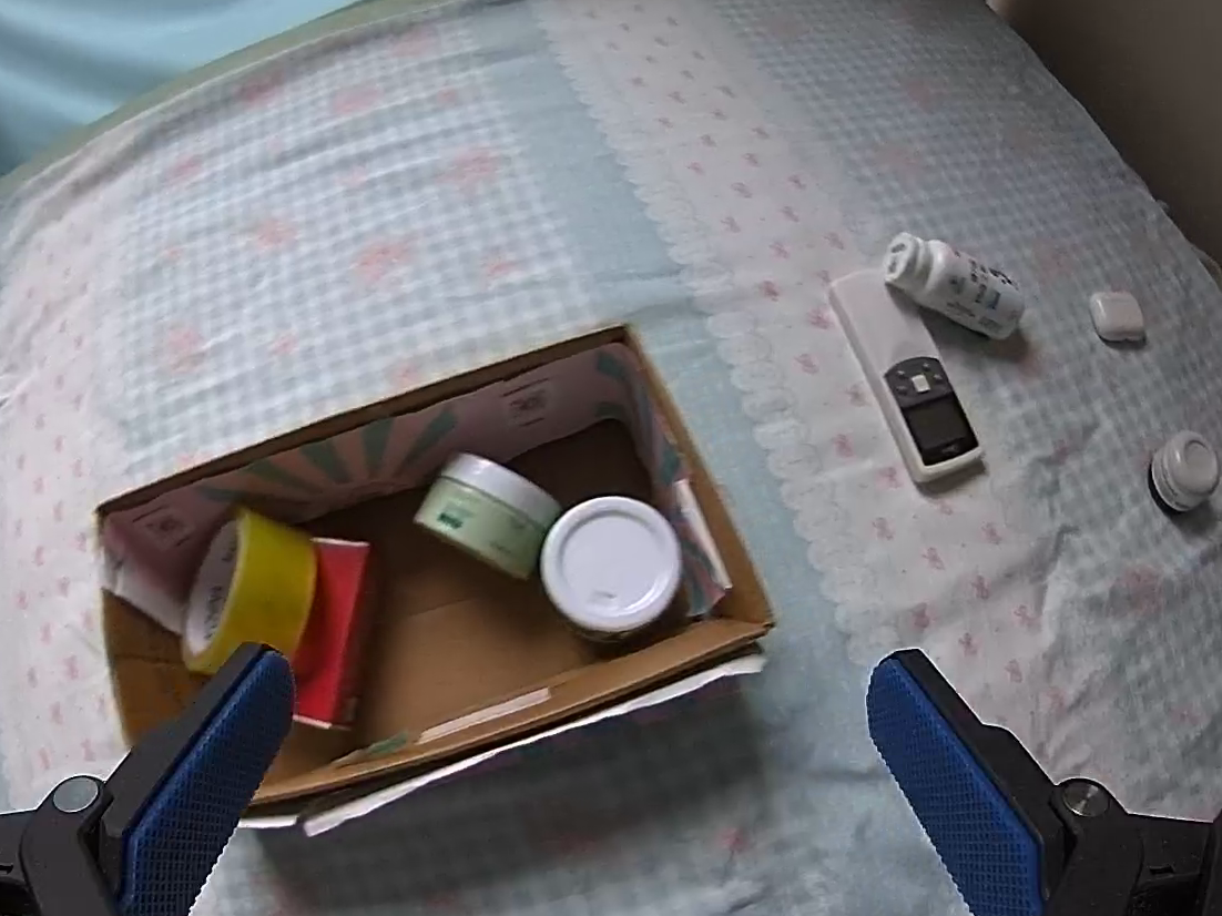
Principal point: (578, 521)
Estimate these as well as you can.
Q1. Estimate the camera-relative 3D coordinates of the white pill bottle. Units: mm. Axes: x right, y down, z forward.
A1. 272, -148, 424

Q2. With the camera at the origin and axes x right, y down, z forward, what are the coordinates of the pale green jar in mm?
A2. -48, 12, 351

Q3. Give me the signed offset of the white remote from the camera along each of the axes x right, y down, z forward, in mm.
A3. 229, -70, 435

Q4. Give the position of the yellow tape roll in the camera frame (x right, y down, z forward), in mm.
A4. -166, 52, 320

